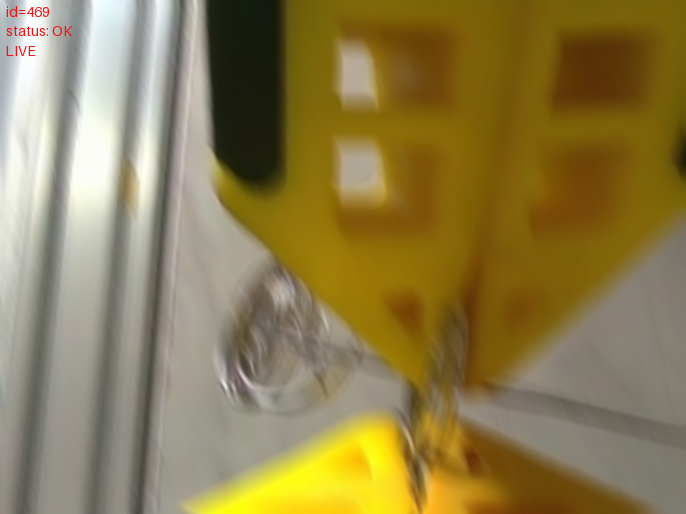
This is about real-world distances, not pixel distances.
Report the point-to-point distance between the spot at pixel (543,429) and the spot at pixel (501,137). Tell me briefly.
Somewhere around 35.1 cm.
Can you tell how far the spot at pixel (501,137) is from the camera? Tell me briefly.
It's 6.5 cm away.
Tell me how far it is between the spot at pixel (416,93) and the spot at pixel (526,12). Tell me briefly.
I'd say 1.2 cm.
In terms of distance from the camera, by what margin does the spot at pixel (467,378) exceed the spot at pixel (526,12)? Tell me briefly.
2.2 cm.
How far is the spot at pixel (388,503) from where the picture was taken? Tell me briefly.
The spot at pixel (388,503) sits about 7.4 cm away.
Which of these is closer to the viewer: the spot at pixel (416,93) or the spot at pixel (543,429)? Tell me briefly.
The nearer one is the spot at pixel (416,93).
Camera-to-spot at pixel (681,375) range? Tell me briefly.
About 40.2 cm from the camera.
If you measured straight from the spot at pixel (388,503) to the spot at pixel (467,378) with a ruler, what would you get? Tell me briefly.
~1.5 cm
